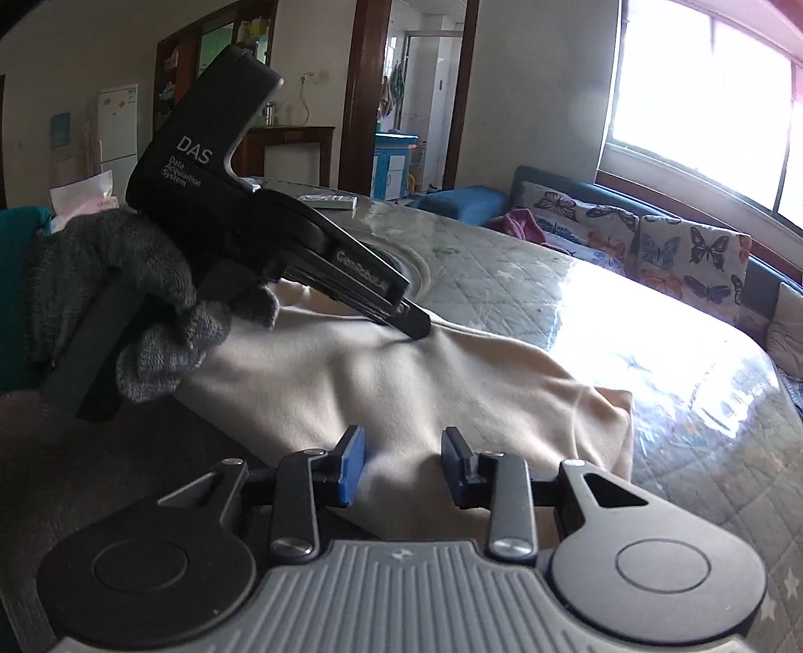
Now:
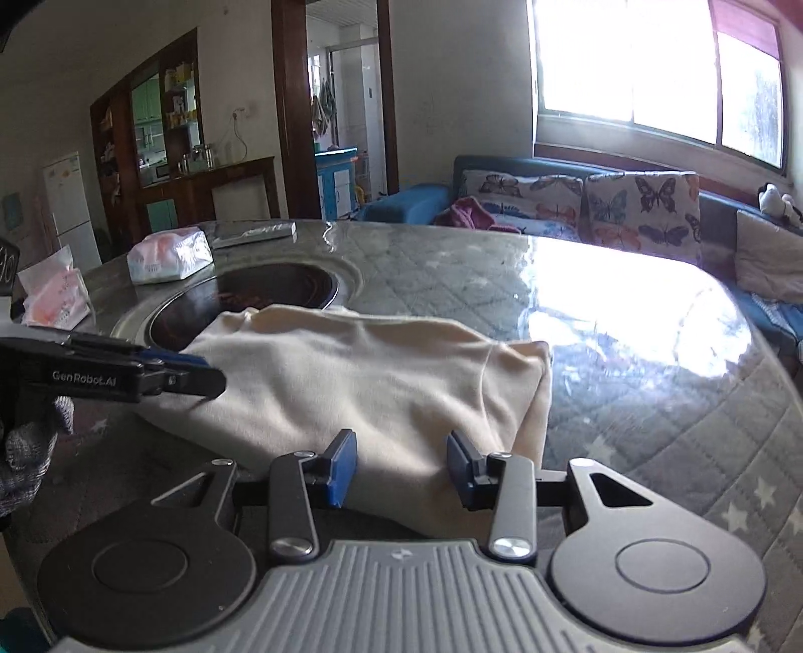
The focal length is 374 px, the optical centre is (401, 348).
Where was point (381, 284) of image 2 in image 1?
[450, 285]
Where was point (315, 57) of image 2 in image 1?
[393, 38]
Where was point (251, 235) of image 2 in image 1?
[309, 200]
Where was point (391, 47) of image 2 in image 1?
[474, 44]
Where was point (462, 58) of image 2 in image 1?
[544, 70]
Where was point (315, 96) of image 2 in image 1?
[386, 76]
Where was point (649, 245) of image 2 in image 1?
[691, 296]
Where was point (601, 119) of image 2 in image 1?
[666, 161]
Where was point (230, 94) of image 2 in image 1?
[302, 57]
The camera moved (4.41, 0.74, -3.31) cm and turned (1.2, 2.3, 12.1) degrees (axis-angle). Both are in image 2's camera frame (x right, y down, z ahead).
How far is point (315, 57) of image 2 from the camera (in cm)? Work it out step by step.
In image 1: (393, 38)
Lens distortion: too large to triangulate
Depth by eye ~ 301.9 cm
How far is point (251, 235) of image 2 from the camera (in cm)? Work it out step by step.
In image 1: (309, 200)
Lens distortion: too large to triangulate
Depth by eye ~ 60.7 cm
